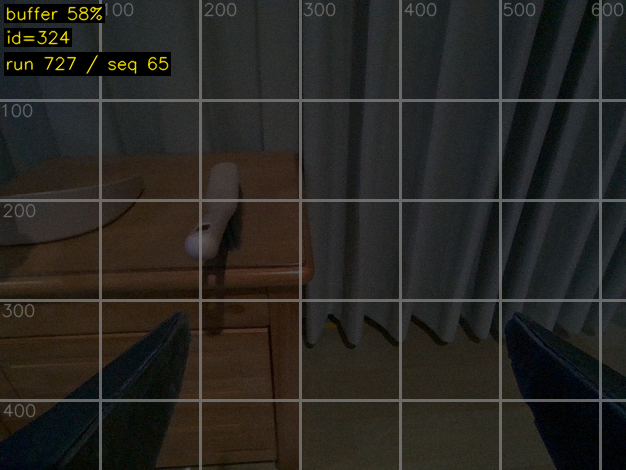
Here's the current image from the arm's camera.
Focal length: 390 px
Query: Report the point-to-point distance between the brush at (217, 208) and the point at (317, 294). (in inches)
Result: Looks like 21.3 in.
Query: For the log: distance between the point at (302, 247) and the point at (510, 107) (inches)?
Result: Close to 19.5 in.
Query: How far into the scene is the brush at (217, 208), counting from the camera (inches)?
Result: About 16.2 in.
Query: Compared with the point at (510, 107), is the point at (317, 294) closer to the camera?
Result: No
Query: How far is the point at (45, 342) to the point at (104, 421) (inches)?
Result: I'd say 20.6 in.
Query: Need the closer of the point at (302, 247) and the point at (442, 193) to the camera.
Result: The point at (302, 247), it seems.
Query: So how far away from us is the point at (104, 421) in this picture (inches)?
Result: Its depth is about 2.7 in.
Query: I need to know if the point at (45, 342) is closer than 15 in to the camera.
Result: No
